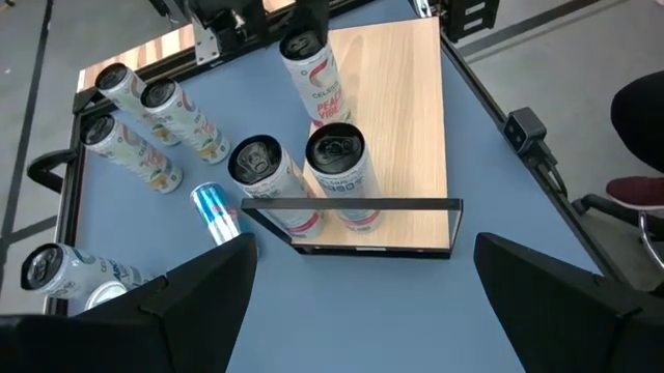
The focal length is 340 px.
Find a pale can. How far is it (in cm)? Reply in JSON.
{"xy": [337, 149], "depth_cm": 30.2}
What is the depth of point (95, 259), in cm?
40.4
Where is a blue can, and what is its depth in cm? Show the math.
Position in the image: (218, 211)
Edges: (203, 219), (230, 204)
Size in the image = sqrt((230 - 203)**2 + (219 - 204)**2) = 31 px
Physical size ~ 4.2 cm
Depth = focal length * physical size / size in the image = 340 * 4.2 / 31 = 46.1 cm
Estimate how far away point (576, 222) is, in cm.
41.3
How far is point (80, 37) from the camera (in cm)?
229.2
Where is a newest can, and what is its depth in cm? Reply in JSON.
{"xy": [109, 139], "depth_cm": 44.2}
